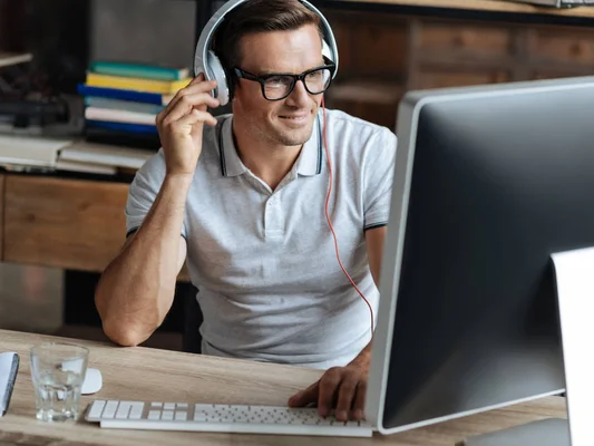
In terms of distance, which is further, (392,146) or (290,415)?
(392,146)

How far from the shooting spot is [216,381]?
150 centimetres

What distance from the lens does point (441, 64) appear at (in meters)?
2.97

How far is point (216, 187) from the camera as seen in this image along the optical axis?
191cm

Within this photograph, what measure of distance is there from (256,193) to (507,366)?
0.80 m

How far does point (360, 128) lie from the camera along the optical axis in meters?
1.96

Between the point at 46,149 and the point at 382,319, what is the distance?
1.96 metres

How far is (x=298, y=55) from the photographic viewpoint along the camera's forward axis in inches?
72.0

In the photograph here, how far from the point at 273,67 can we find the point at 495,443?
0.80 metres

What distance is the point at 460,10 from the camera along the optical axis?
2728 mm

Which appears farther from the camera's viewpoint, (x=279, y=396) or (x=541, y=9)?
(x=541, y=9)

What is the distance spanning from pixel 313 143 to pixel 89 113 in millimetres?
1149

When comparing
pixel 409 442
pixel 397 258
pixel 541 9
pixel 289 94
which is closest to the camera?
pixel 397 258

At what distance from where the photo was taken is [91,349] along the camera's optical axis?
160 cm

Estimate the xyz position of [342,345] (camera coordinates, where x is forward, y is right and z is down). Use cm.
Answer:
(193, 8, 22)

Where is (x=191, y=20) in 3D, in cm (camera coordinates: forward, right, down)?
(316, -32, -61)

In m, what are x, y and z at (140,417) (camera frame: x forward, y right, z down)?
(1.33, -0.20, 0.24)

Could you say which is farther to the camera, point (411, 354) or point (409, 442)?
point (409, 442)

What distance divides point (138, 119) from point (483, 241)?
187cm

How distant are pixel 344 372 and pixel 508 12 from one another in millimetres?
1559

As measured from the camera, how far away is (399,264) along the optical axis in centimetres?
107

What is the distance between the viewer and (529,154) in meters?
1.10

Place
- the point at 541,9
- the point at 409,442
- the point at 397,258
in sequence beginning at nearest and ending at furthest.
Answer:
the point at 397,258 < the point at 409,442 < the point at 541,9
